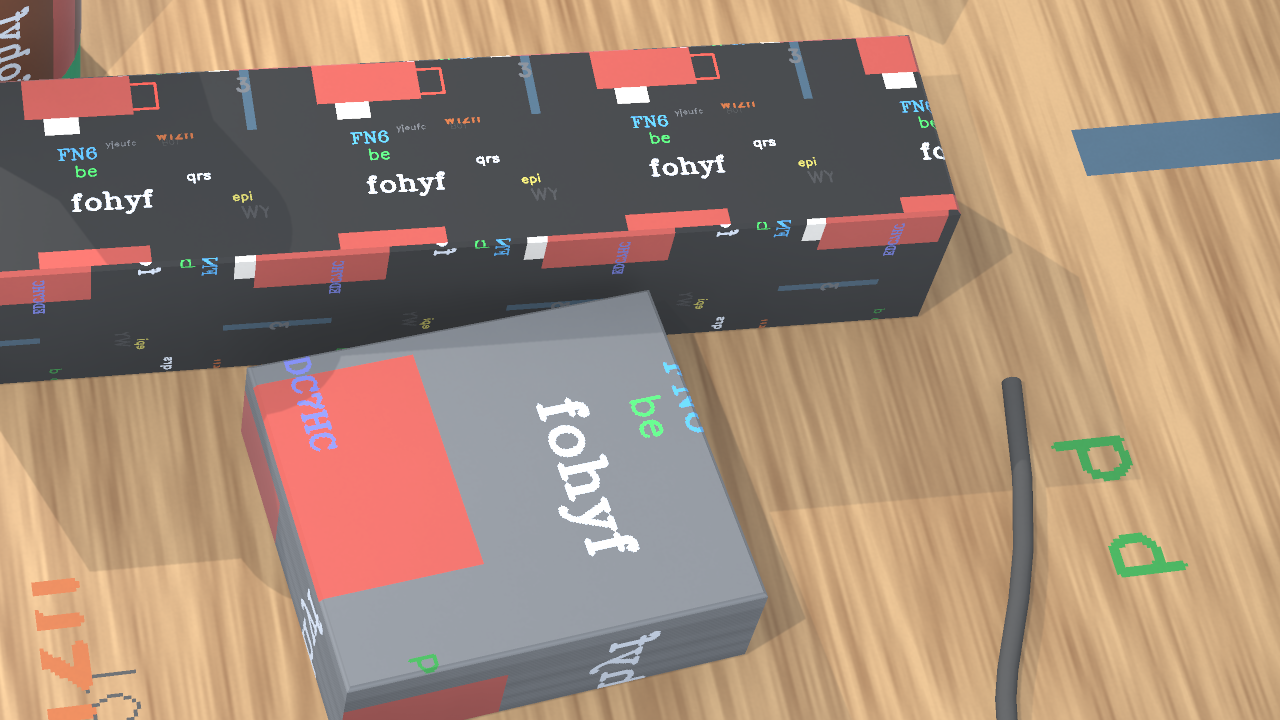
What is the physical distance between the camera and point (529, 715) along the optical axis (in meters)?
0.57

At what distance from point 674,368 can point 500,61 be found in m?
0.07

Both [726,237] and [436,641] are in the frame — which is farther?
[726,237]

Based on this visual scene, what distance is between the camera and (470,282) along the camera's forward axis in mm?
586

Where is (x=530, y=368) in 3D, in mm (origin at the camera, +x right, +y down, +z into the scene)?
(-21, 2, 578)

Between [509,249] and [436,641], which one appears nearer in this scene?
[436,641]

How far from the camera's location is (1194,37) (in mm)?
682

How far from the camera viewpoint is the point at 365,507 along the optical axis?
0.56 m

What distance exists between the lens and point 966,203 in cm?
64.7

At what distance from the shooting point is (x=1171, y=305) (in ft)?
2.10

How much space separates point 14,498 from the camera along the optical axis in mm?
574

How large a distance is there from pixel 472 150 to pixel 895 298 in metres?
0.10

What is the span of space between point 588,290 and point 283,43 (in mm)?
95

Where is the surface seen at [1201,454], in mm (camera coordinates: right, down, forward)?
(115, 19, 622)

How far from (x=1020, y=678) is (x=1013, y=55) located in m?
0.15

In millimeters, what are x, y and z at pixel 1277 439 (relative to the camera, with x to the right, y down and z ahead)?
(131, 16, 627)

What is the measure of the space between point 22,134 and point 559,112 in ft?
0.34

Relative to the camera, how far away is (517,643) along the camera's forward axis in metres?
0.55

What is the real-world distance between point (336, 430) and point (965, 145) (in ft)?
0.55

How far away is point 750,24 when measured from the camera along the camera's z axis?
26.14 inches

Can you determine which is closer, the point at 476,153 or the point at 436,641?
the point at 436,641
